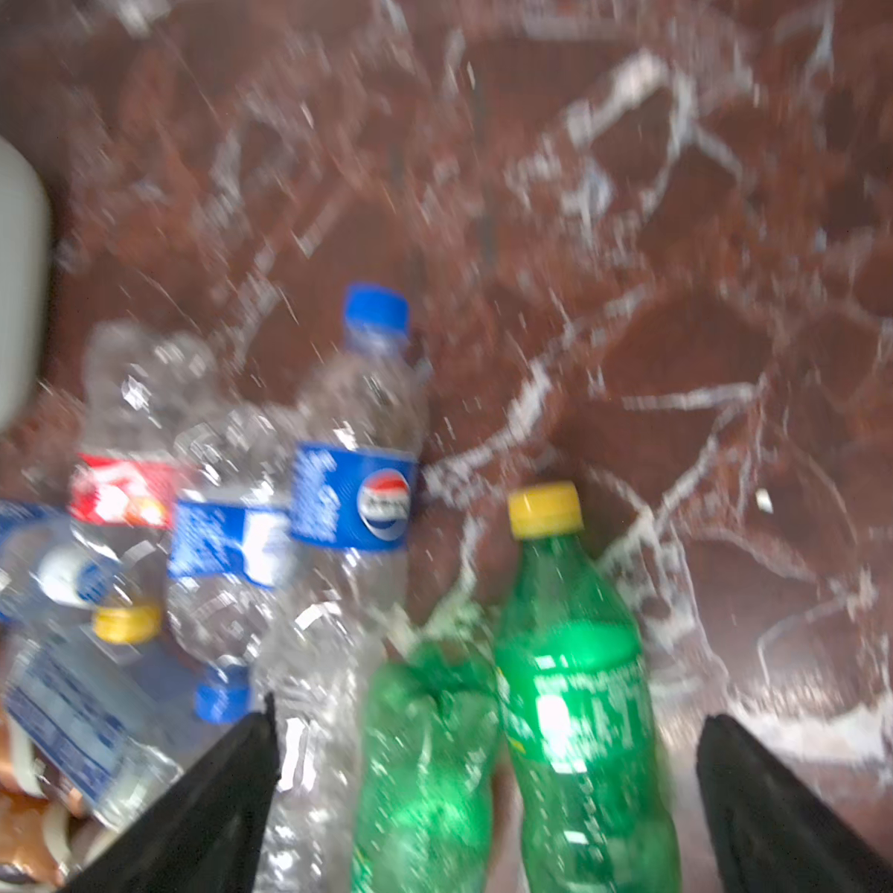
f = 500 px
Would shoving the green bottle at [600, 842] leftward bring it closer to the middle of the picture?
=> yes
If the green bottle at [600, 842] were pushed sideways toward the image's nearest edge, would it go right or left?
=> right
